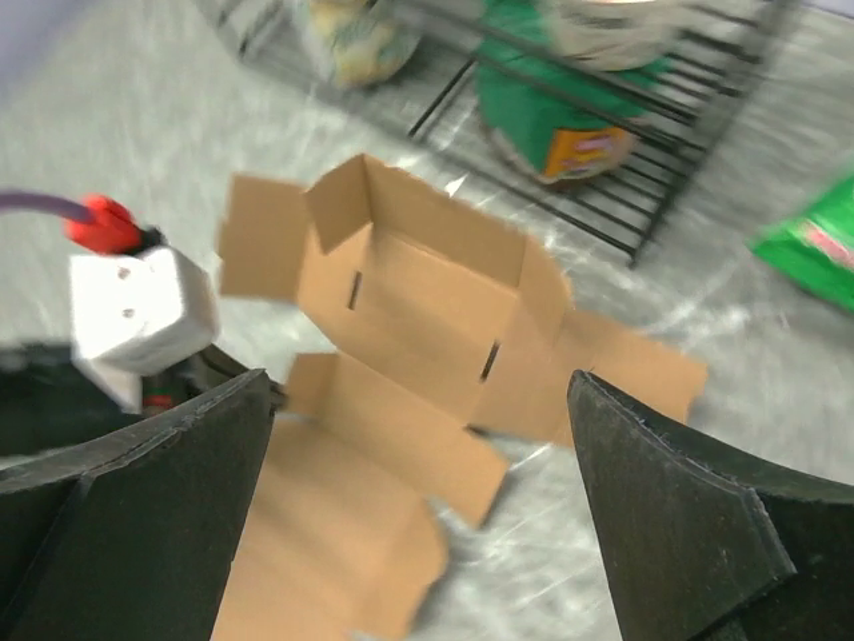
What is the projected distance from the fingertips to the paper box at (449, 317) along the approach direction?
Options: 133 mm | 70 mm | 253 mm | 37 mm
133 mm
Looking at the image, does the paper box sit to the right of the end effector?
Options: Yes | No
Yes
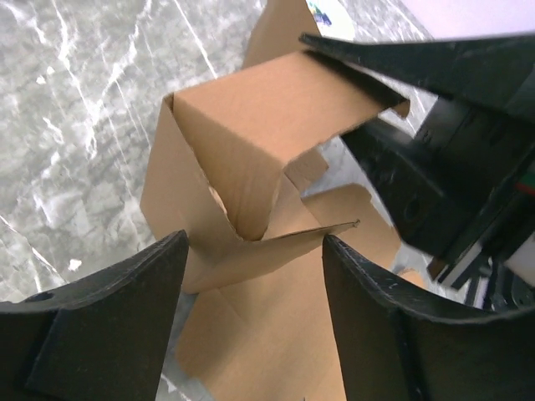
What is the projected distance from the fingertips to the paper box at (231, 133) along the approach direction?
8 mm
